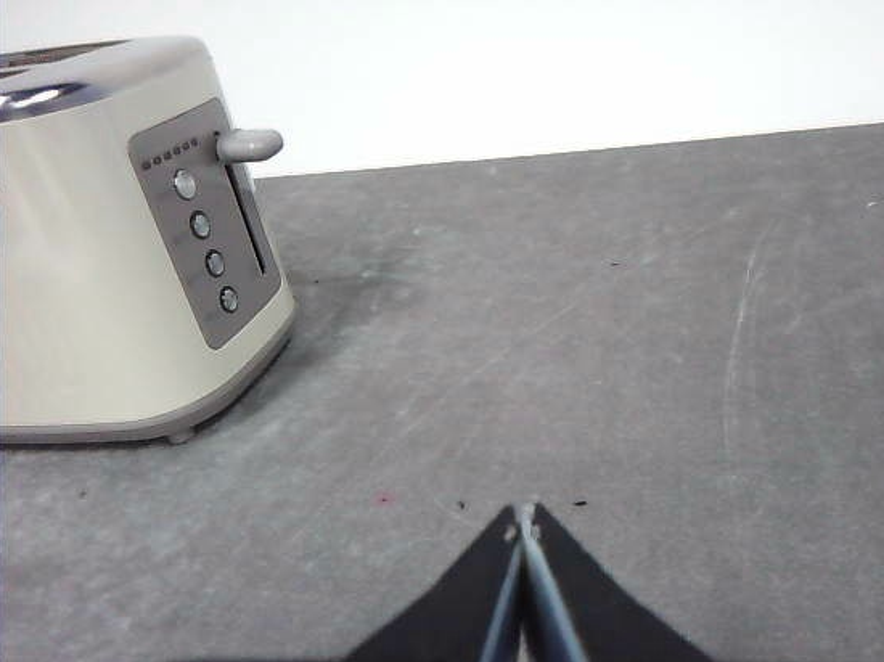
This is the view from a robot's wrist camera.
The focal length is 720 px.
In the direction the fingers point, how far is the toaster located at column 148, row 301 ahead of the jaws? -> 229 mm
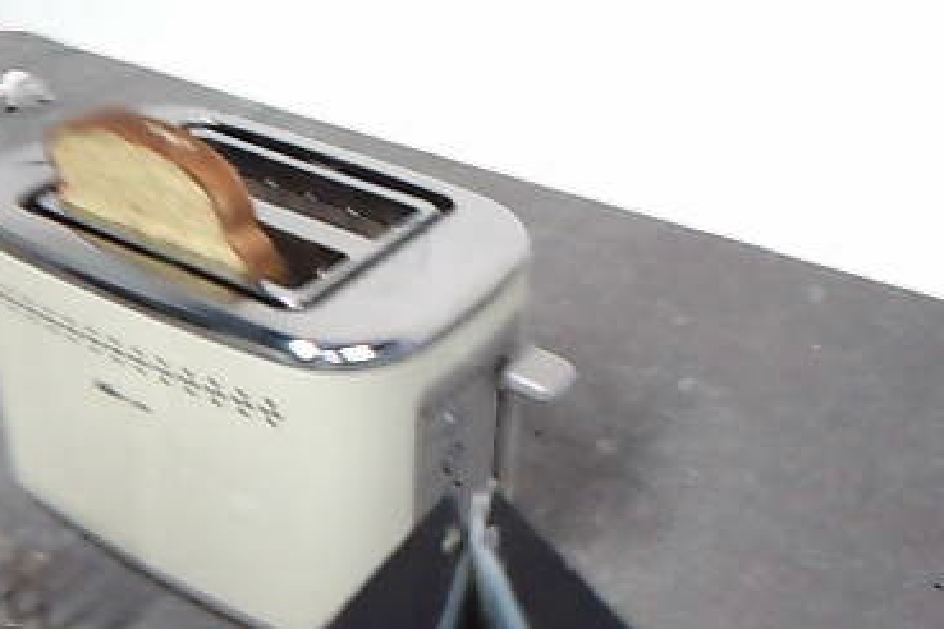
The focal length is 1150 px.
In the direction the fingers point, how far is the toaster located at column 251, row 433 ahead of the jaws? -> 299 mm
